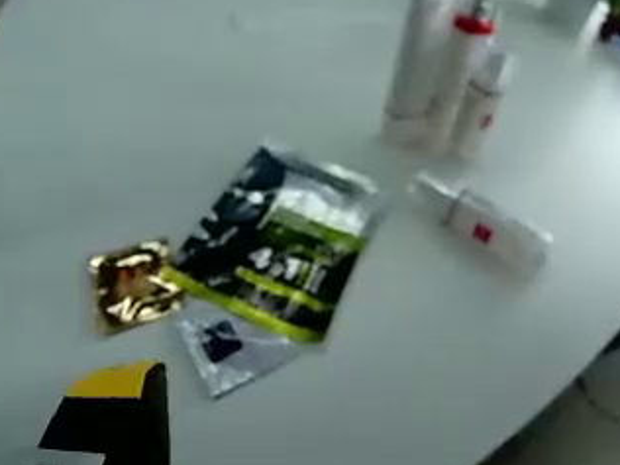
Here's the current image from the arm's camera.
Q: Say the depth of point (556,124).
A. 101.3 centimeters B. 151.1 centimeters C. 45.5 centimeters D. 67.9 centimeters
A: C.
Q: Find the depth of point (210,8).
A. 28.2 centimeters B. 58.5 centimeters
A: B.
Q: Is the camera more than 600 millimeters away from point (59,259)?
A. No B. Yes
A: A.
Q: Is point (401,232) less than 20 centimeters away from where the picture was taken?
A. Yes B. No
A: B.
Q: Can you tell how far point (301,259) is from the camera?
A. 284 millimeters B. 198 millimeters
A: A.
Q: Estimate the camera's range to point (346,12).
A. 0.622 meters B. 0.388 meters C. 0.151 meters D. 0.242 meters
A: A.
